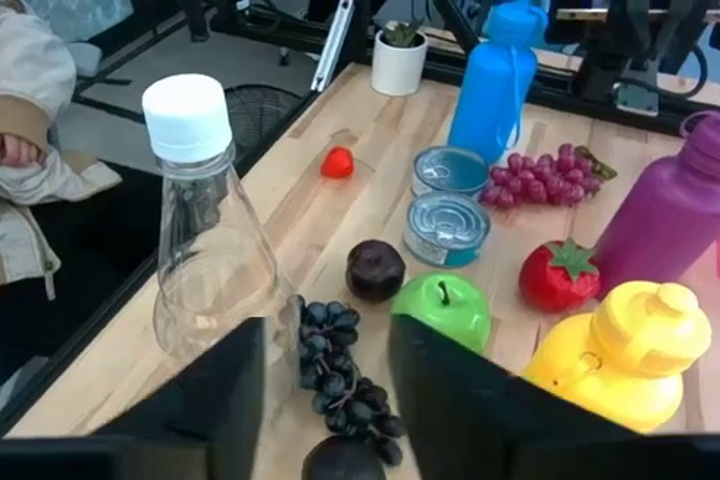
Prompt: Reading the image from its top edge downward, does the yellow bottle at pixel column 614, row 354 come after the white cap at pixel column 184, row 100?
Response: Yes.

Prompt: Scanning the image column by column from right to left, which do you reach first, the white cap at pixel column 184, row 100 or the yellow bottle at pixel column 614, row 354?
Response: The yellow bottle.

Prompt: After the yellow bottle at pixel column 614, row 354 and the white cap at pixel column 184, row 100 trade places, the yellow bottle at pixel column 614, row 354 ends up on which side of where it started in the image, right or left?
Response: Left.

